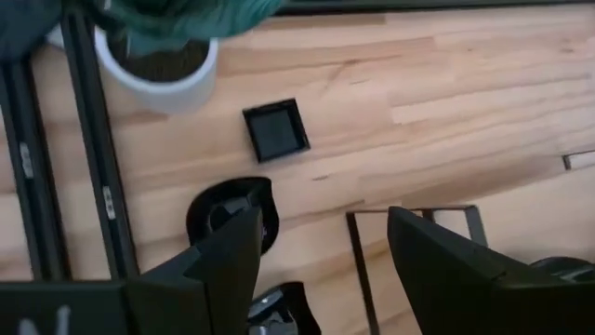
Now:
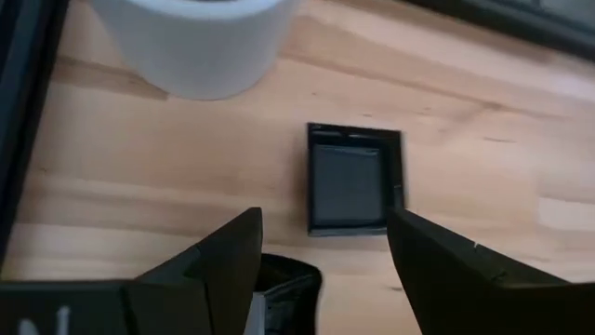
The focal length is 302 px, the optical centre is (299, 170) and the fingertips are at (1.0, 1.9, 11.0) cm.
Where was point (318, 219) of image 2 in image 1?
[262, 155]
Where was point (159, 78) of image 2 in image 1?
[163, 111]
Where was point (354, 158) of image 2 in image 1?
[274, 118]
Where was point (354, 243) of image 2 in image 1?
[284, 162]
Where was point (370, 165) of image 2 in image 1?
[283, 119]
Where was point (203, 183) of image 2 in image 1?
[200, 155]
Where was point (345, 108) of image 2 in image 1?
[262, 93]
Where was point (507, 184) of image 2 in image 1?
[368, 107]
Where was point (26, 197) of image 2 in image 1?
[125, 186]
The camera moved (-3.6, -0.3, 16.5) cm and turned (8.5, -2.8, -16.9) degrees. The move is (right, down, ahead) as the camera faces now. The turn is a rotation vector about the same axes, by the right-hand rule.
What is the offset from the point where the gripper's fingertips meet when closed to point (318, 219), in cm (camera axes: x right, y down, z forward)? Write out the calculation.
Same point in image 1: (262, 155)
Lens distortion: small
Without the rotation = (262, 155) rotated by (-8.5, 2.8, 16.9) degrees = (276, 191)
Disparity in x = 276 - 318 = -42 px
Pixels from centre = 276 - 299 = -23 px
Depth = (focal length * move right - pixels from centre * move ahead) / disparity = (302 * (-3.6) - (-23) * 16.5) / (-42) = (-1087.2 - (-379.5)) / (-42) = -707.7 / (-42) = 16.9 cm
Right of the camera = (x - centre x) * depth / focal length = (318 - 299) * 16.9 / 302 = 1.1 cm
Down from the camera = (y - centre y) * depth / focal length = (219 - 170) * 16.9 / 302 = 2.7 cm
From the fingertips = (right, down, depth) - fingertips = (1.1, 2.7, 16.9) - (1.0, 1.9, 11.0) = (0.1, 0.8, 5.9) cm
Between the fingers? no
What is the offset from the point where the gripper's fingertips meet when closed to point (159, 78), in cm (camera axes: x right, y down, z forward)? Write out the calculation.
Same point in image 1: (163, 111)
Lens distortion: small
Without the rotation = (163, 111) rotated by (-8.5, 2.8, 16.9) degrees = (199, 124)
Disparity in y = 124 - 78 = 46 px
Pixels from centre = 124 - 170 = -46 px
Depth = (focal length * move down - pixels from centre * move ahead) / disparity = (302 * (-0.3) - (-46) * 16.5) / 46 = (-90.6 - (-759)) / 46 = 668.4 / 46 = 14.5 cm
Right of the camera = (x - centre x) * depth / focal length = (159 - 299) * 14.5 / 302 = -6.7 cm
Down from the camera = (y - centre y) * depth / focal length = (78 - 170) * 14.5 / 302 = -4.4 cm
From the fingertips = (right, down, depth) - fingertips = (-6.7, -4.4, 14.5) - (1.0, 1.9, 11.0) = (-7.7, -6.3, 3.5) cm
Between the fingers? no
